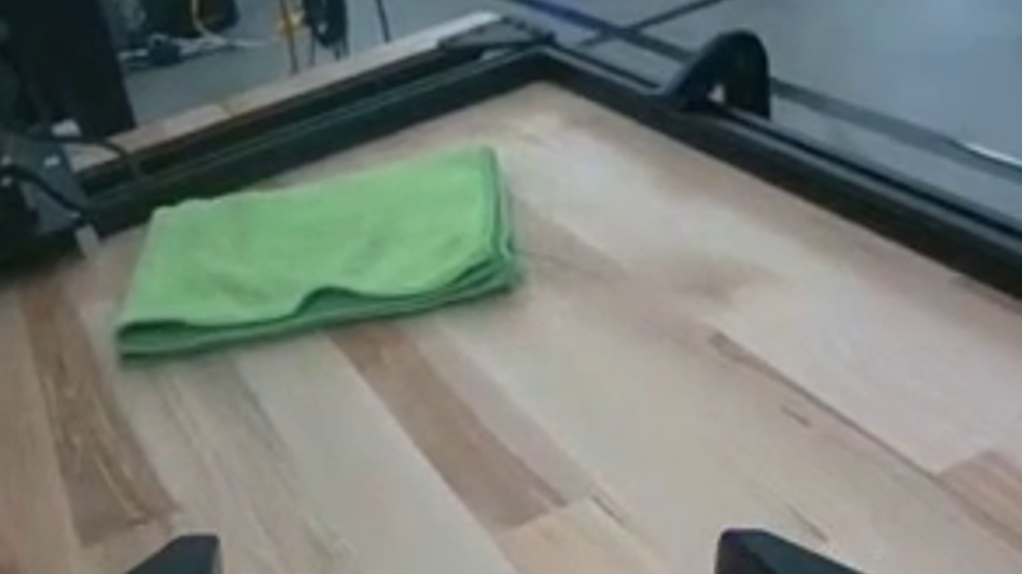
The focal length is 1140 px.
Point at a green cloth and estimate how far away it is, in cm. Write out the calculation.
Location: (383, 243)
Endpoints: (129, 292), (510, 216)
Size in the image = √((510 - 129)² + (292 - 216)²) = 389 px
Real size ≈ 19.0 cm
Distance = focal length × real size / size in the image = 1140 × 19.0 / 389 = 55.7 cm
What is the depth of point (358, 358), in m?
0.50
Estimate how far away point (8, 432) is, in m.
0.52
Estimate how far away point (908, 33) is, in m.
2.87
